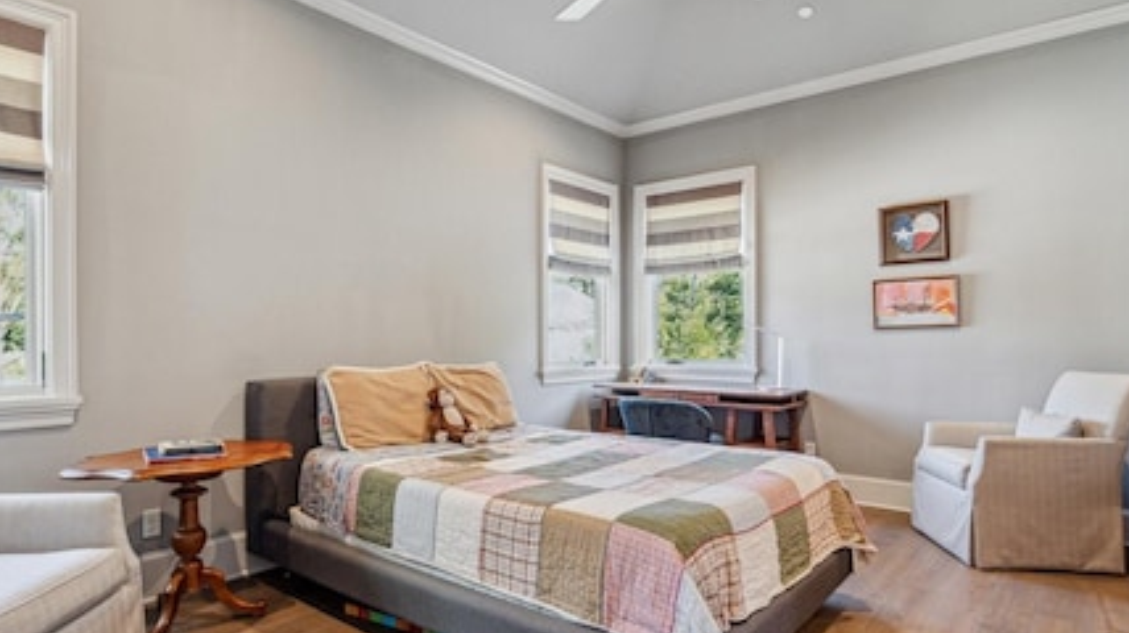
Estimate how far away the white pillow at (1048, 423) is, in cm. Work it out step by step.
Endpoints: (1015, 422), (1082, 426)
Physical size ≈ 35.8 cm
Size in the image = √((1082 − 1015)² + (426 − 422)²) = 67 px
Focal length ≈ 670 px
Distance from the camera = focal length × physical size / size in the image = 670 × 35.8 / 67 = 358.0 cm
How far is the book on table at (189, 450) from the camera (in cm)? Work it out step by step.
Endpoints: (144, 453), (226, 447)
Physical size ≈ 32.4 cm
Size in the image = √((226 − 144)² + (453 − 447)²) = 82 px
Distance from the camera = focal length × physical size / size in the image = 670 × 32.4 / 82 = 264.7 cm
